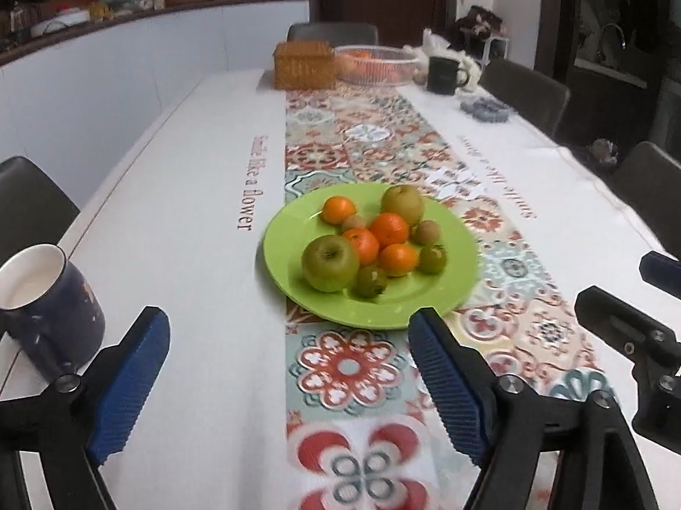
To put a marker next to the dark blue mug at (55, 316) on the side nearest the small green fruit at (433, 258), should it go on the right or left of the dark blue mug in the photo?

right

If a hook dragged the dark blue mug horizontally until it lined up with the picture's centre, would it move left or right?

right

